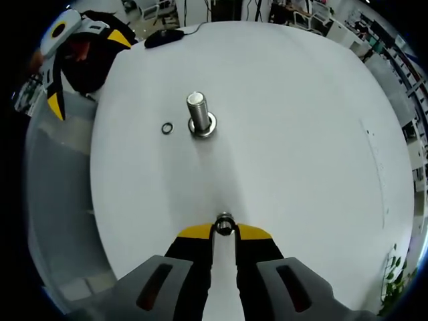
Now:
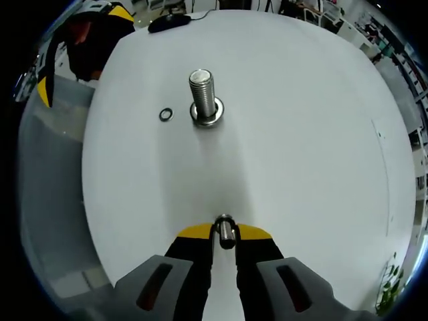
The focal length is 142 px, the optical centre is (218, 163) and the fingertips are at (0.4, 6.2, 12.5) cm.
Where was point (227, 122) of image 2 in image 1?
[221, 132]
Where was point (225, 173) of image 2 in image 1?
[220, 177]
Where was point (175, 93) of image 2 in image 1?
[173, 109]
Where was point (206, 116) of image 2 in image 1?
[202, 130]
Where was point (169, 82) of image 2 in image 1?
[168, 98]
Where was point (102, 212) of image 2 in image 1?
[111, 217]
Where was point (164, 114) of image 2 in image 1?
[165, 128]
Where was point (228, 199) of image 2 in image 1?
[225, 201]
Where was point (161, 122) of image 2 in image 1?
[163, 135]
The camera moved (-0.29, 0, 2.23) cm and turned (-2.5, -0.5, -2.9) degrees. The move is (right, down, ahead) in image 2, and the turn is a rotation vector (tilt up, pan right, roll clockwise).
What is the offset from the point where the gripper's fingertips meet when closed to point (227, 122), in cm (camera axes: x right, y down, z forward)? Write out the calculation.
Same point in image 1: (221, 132)
Lens distortion: small
Corrected for the turn = (221, 132) rotated by (2.5, 0.5, 2.9) degrees = (224, 126)
Disparity in y = 126 − 122 = 4 px, too small to triangulate
Estimated depth ≈ 15.5 cm
Right of the camera ≈ 1.0 cm
Down from the camera ≈ -4.7 cm
Offset = (right, down, depth) − fingertips = (1.0, -4.7, 15.5) − (0.4, 6.2, 12.5) = (0.6, -10.9, 3.0) cm
Is that point where the fingertips would close? no
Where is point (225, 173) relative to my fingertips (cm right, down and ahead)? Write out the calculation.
Same point in image 1: (220, 177)
Lens distortion: small
Corrected for the turn = (220, 177) rotated by (2.5, 0.5, 2.9) degrees = (221, 171)
Disparity in x = 221 − 225 = -4 px, too small to triangulate
Estimated depth ≈ 14.4 cm
Right of the camera = (x − centre x) × depth ÷ focal length = (225 − 218) × 14.4 ÷ 142 = 0.7 cm
Down from the camera = (y − centre y) × depth ÷ focal length = (173 − 163) × 14.4 ÷ 142 = 1.0 cm
Offset = (right, down, depth) − fingertips = (0.7, 1.0, 14.4) − (0.4, 6.2, 12.5) = (0.3, -5.2, 1.9) cm
Is that point where the fingertips would close? no
